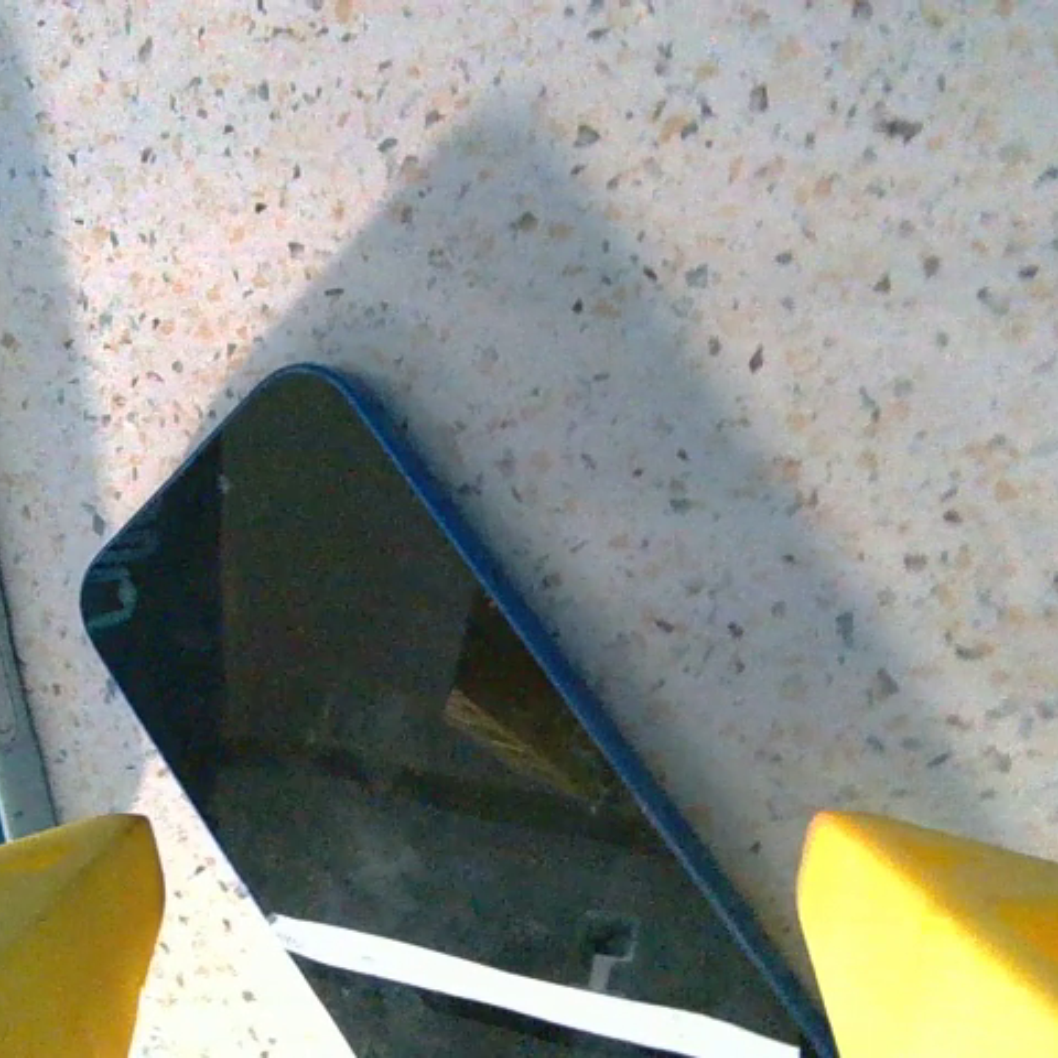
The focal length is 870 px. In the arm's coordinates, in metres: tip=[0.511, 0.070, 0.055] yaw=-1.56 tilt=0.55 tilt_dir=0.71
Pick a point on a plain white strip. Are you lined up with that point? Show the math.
Plain white strip: pixel (486, 986)
Spot straight below the gripper: (565, 766)
Gap right in the image ≈ -0.013 m
Gap up in the image ≈ -0.037 m
Image right, in the arm's axes = (cos(yaw), sin(yaw)) = (cos(-1.56), sin(-1.56)) = (0.011, -1.000)
Image up, in the arm's axes = (-sin(yaw), cos(yaw)) = (1.000, 0.011)
Move = gap right × image right + gap up × image up = -0.013 × (0.011, -1.000) + (-0.037) × (1.000, 0.011) = (-0.037, 0.013) m
Target = tip + move = (0.511, 0.070) + (-0.037, 0.013) = (0.474, 0.083) m
Distance to move = √((-0.037)² + 0.013²) = 0.039 m
Lined up (within 0.02 m)? 0.039 ≥ 0.02, so no
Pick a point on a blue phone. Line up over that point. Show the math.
Blue phone: pixel (397, 728)
Spot straight below the gripper: (565, 766)
Gap right in the image ≈ -0.027 m
Gap up in the image ≈ 0.003 m
Image right, in the arm's axes = (cos(yaw), sin(yaw)) = (cos(-1.56), sin(-1.56)) = (0.011, -1.000)
Image up, in the arm's axes = (-sin(yaw), cos(yaw)) = (1.000, 0.011)
Move = gap right × image right + gap up × image up = -0.027 × (0.011, -1.000) + 0.003 × (1.000, 0.011) = (0.003, 0.027) m
Target = tip + move = (0.511, 0.070) + (0.003, 0.027) = (0.514, 0.097) m
Distance to move = √(0.003² + 0.027²) = 0.027 m
Already lined up (within 0.02 m)? 0.027 ≥ 0.02, so no
